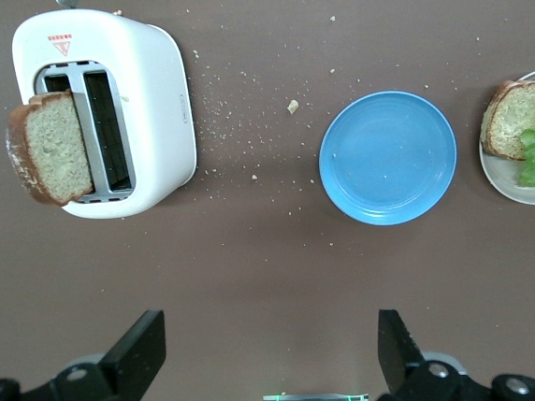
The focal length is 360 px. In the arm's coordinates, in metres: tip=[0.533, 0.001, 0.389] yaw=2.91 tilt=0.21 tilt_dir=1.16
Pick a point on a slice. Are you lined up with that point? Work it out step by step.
Slice: pixel (44, 135)
Going straight down, the gripper lands at: (298, 146)
Gap right in the image: about -0.232 m
Gap up in the image: about 0.055 m
Image right, in the arm's axes = (cos(yaw), sin(yaw)) = (cos(2.91), sin(2.91)) = (-0.973, 0.230)
Image up, in the arm's axes = (-sin(yaw), cos(yaw)) = (-0.230, -0.973)
Move = gap right * image right + gap up * image up = -0.232 * (-0.973, 0.230) + 0.055 * (-0.230, -0.973) = (0.213, -0.107) m
Target = tip + move = (0.533, 0.001) + (0.213, -0.107) = (0.746, -0.106) m
Distance to move = sqrt(0.213^2 + (-0.107)^2) = 0.238 m
Lined up (within 0.02 m)? 0.238 >= 0.02, so no
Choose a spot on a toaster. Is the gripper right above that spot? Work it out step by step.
Toaster: pixel (119, 64)
Going straight down, the gripper lands at: (298, 146)
Gap right in the image: about -0.174 m
Gap up in the image: about 0.118 m
Image right, in the arm's axes = (cos(yaw), sin(yaw)) = (cos(2.91), sin(2.91)) = (-0.973, 0.230)
Image up, in the arm's axes = (-sin(yaw), cos(yaw)) = (-0.230, -0.973)
Move = gap right * image right + gap up * image up = -0.174 * (-0.973, 0.230) + 0.118 * (-0.230, -0.973) = (0.142, -0.155) m
Target = tip + move = (0.533, 0.001) + (0.142, -0.155) = (0.675, -0.154) m
Distance to move = sqrt(0.142^2 + (-0.155)^2) = 0.210 m
Lined up (within 0.02 m)? 0.210 >= 0.02, so no
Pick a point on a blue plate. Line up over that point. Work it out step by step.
Blue plate: pixel (389, 148)
Going straight down, the gripper lands at: (298, 146)
Gap right in the image: about 0.134 m
Gap up in the image: about -0.003 m
Image right, in the arm's axes = (cos(yaw), sin(yaw)) = (cos(2.91), sin(2.91)) = (-0.973, 0.230)
Image up, in the arm's axes = (-sin(yaw), cos(yaw)) = (-0.230, -0.973)
Move = gap right * image right + gap up * image up = 0.134 * (-0.973, 0.230) + (-0.003) * (-0.230, -0.973) = (-0.130, 0.034) m
Target = tip + move = (0.533, 0.001) + (-0.130, 0.034) = (0.403, 0.035) m
Distance to move = sqrt((-0.130)^2 + 0.034^2) = 0.134 m
Lined up before moving (within 0.02 m)? 0.134 >= 0.02, so no
